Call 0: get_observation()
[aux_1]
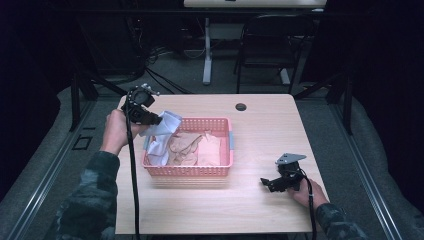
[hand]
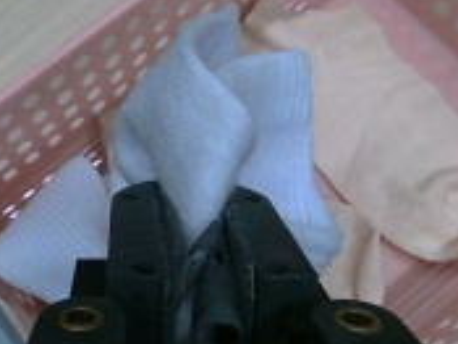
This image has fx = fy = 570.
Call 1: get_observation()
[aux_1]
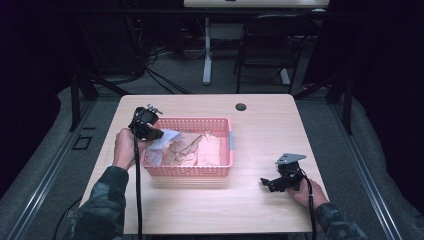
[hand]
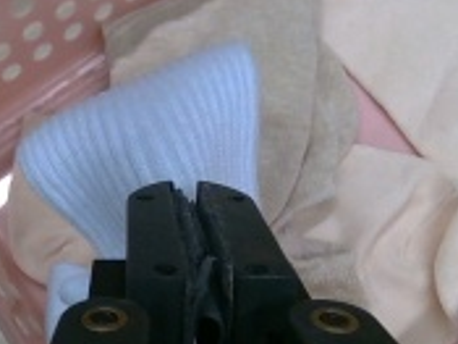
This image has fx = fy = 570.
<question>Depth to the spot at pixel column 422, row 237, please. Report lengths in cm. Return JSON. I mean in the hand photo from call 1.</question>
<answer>{"value_cm": 23.2}</answer>
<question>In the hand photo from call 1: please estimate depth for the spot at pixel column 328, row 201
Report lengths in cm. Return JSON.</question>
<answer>{"value_cm": 22.5}</answer>
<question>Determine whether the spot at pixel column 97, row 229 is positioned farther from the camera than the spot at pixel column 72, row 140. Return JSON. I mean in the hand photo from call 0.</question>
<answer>{"value": false}</answer>
